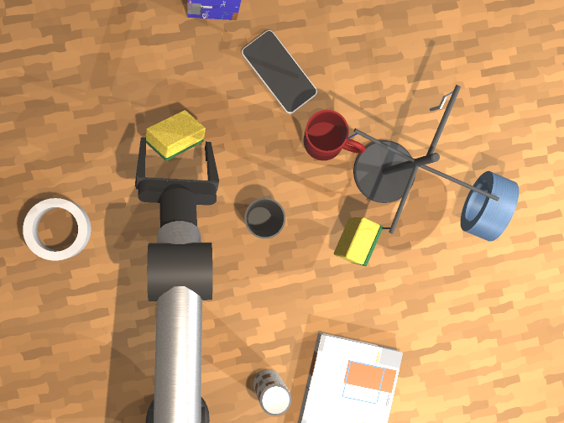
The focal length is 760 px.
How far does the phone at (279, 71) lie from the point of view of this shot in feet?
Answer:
The depth is 4.6 ft.
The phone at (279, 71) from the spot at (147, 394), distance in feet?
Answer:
Around 2.1 ft, point to point.
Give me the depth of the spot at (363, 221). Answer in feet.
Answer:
Roughly 4.1 ft from the viewpoint.
